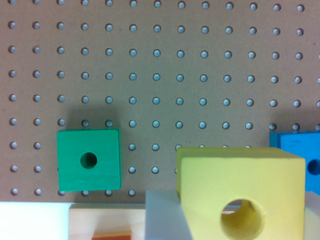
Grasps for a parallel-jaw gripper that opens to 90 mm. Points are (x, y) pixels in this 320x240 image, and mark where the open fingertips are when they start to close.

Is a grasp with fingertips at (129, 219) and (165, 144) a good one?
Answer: No

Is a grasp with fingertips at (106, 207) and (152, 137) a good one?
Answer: No

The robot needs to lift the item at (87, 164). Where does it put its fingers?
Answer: [[53, 156], [133, 155]]

